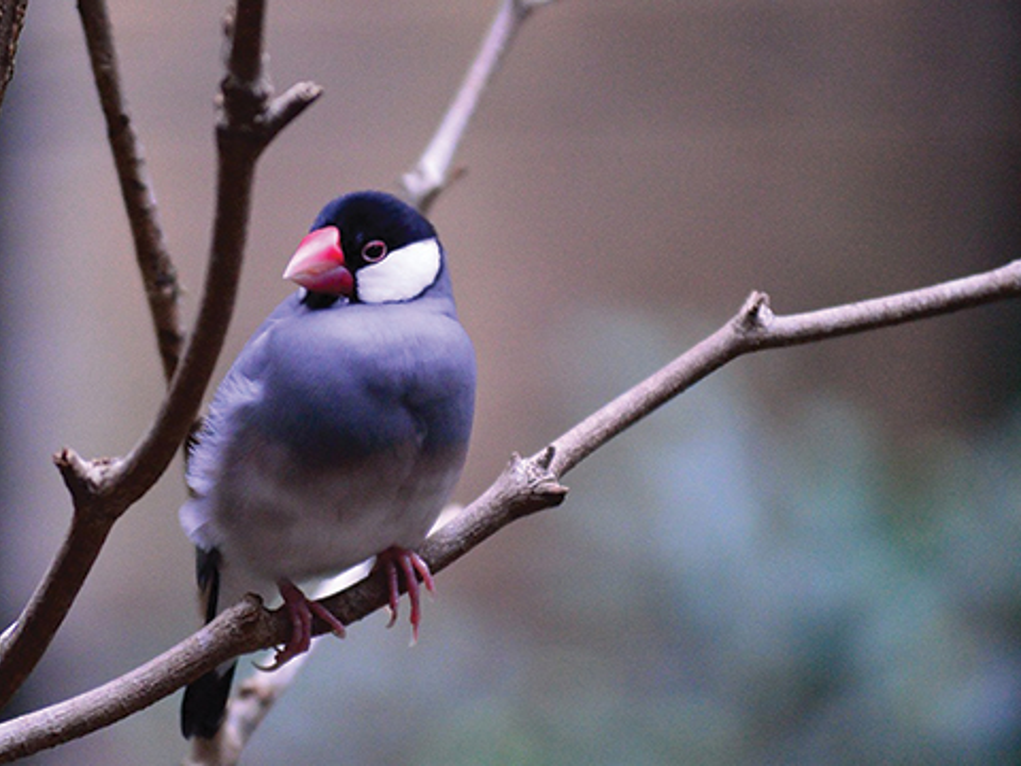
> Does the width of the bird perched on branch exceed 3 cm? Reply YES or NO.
YES
